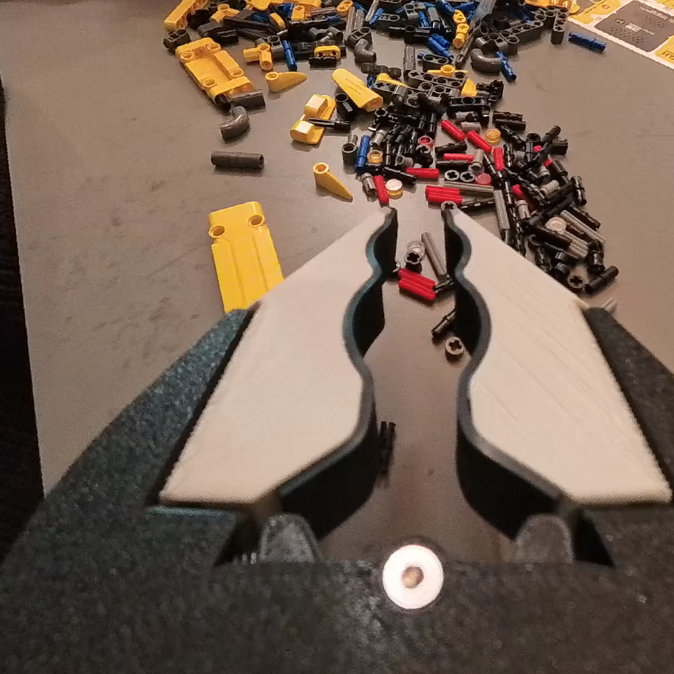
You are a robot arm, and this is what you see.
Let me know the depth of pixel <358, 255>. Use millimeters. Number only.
111
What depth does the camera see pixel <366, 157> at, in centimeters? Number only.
23.4
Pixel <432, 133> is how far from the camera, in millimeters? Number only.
238
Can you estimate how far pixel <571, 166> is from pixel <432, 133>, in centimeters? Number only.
7.2
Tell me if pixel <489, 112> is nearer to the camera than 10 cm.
nope
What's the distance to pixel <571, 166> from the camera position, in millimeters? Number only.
221
